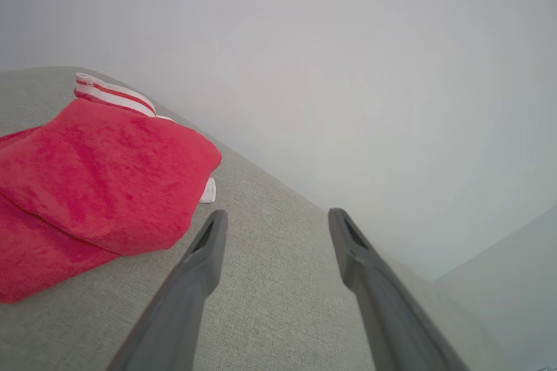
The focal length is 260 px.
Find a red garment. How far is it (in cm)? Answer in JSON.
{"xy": [77, 189], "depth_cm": 16.8}
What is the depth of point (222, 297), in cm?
22.5
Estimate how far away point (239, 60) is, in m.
0.484
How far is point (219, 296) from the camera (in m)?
0.225
